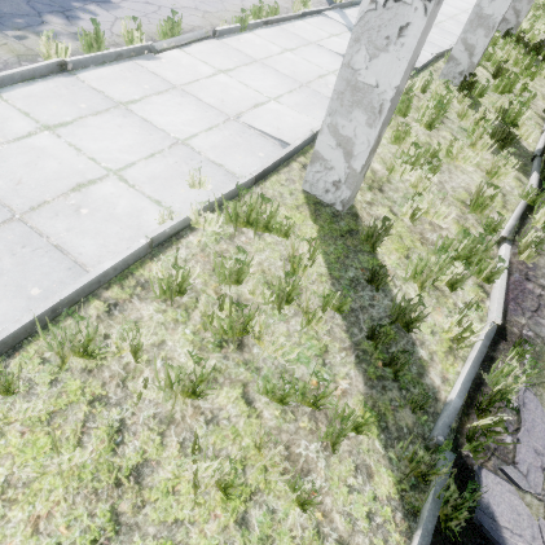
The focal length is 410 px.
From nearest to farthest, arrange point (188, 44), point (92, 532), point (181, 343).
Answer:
point (92, 532) < point (181, 343) < point (188, 44)

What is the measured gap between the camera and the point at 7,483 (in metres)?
2.54

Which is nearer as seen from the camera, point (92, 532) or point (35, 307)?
point (92, 532)

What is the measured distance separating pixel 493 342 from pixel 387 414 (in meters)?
1.49

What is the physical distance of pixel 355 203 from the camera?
494 cm

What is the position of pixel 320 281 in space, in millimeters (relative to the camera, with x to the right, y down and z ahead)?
(473, 74, 3999)

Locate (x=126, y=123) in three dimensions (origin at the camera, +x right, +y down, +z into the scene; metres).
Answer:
(-1.76, -1.82, 5.01)

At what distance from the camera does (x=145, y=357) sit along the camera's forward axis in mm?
3163

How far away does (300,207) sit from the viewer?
15.3 ft

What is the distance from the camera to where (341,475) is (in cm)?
290

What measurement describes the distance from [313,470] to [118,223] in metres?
2.70

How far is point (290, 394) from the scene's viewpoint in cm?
298

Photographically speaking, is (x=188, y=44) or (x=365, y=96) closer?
(x=365, y=96)

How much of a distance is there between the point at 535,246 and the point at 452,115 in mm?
3622

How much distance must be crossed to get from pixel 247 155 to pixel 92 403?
10.9 feet

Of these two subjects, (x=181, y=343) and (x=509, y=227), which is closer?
(x=181, y=343)

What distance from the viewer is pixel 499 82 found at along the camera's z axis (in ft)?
28.6

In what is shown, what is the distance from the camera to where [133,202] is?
4169mm

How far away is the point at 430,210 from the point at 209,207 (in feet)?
8.85

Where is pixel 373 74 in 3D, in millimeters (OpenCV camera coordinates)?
(950, -1860, 3672)

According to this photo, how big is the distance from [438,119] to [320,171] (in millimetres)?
3288

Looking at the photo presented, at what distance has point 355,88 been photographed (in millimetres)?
3848

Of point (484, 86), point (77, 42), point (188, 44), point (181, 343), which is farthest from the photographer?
point (484, 86)
